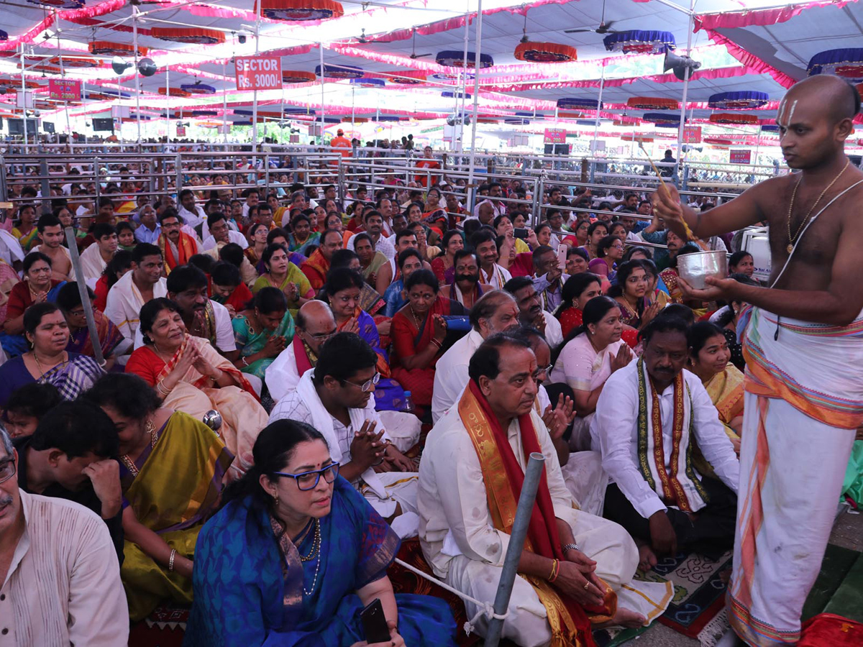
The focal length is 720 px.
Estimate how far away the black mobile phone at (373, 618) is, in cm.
182.0
